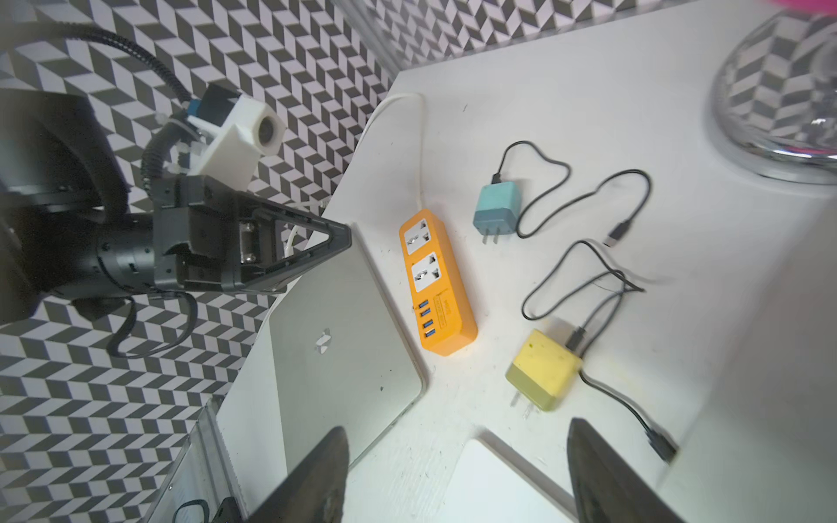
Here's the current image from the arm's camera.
> how far up or down should you move the gripper, in its own frame, to line up on the teal charger located at (498, 204) (centimetres)? No need to be exact.
up by 1 cm
> if the hand moves 49 cm straight ahead, does it still fall short of the teal charger located at (498, 204)
a: No
b: Yes
a
> Measure the sideways offset of the teal charger located at (498, 204) from the jaws.
a: left by 6 cm
b: right by 6 cm
b
> How much space is there between your fingertips and the orange power strip located at (446, 322)?
a: 18 cm
b: 38 cm
a
